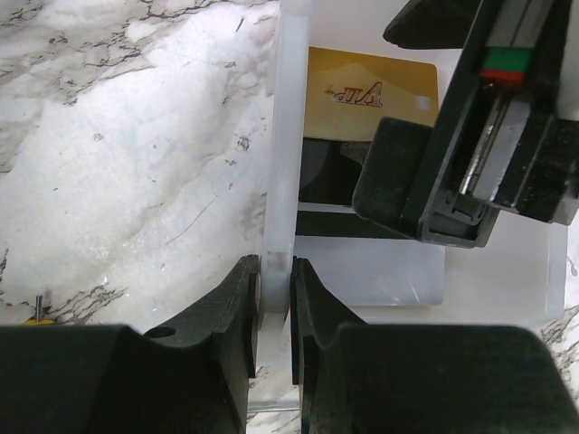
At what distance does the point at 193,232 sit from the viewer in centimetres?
19.4

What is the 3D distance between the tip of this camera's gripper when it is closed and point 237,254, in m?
0.056

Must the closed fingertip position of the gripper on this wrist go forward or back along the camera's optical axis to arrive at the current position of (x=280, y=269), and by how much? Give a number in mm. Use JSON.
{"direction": "back", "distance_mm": 25}

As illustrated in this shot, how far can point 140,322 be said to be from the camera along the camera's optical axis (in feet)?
0.624

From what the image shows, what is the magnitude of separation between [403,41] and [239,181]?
10.9 centimetres

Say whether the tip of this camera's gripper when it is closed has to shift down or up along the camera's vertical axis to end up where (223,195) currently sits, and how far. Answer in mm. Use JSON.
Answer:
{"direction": "up", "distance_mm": 33}

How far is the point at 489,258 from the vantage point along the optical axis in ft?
0.728

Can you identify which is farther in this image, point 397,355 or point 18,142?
point 18,142

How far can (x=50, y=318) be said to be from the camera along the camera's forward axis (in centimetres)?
18.0

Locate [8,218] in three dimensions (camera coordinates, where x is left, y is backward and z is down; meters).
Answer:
(0.142, -0.175, -0.002)

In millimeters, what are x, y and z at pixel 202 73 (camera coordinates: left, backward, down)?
(49, -191, -80)

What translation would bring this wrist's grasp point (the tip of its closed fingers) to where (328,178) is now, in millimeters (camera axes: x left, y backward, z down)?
(-26, -39, -42)

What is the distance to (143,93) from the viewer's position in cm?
18.6

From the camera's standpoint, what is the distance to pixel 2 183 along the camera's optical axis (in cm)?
17.3

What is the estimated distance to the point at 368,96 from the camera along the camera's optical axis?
0.632 ft

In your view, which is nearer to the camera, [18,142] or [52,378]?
[52,378]

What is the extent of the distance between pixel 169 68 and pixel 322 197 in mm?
107

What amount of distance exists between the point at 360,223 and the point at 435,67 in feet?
0.324

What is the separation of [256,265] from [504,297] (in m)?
0.184

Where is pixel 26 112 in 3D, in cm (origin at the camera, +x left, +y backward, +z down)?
(13.2, -17.4, -5.4)

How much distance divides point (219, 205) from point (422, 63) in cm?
13.9

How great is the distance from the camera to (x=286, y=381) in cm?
20.9

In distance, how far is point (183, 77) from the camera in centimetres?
18.9

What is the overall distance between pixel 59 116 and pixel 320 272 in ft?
0.516
